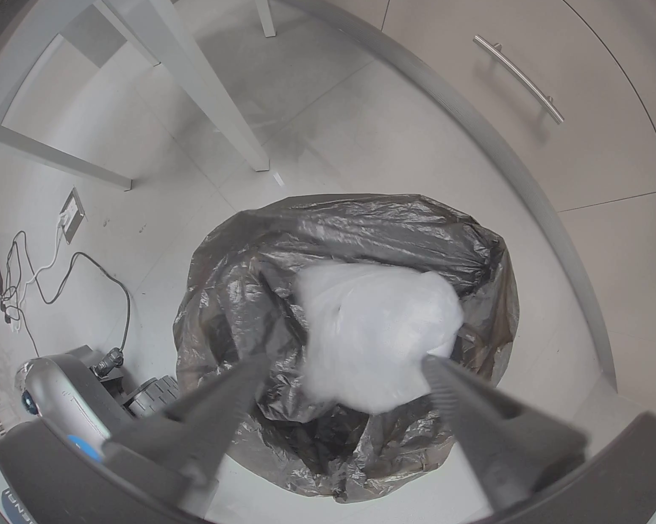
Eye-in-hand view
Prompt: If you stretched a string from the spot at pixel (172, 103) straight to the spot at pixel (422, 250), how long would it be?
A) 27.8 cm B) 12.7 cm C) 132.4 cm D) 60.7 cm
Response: D

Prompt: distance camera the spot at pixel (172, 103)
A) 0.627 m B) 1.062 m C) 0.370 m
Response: C

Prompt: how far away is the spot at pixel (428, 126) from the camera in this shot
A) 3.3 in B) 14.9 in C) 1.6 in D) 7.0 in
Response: B

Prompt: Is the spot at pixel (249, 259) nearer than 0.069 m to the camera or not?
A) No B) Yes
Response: A

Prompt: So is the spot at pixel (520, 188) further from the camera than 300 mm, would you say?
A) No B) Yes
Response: B

